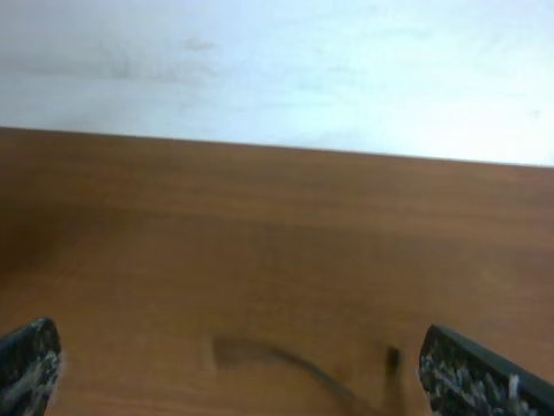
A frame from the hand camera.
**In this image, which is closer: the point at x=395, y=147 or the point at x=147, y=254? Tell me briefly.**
Pretty sure it's the point at x=147, y=254.

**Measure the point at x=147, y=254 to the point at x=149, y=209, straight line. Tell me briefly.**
~77 millimetres

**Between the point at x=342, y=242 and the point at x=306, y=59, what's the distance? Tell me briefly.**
About 246 millimetres.

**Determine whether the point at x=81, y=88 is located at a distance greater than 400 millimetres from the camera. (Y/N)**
Y

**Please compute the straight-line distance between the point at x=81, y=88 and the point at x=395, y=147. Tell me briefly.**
I get 500 millimetres.

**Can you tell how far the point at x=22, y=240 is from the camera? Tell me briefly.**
Depth: 503 millimetres.

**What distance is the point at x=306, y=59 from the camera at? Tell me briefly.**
Its depth is about 496 millimetres.

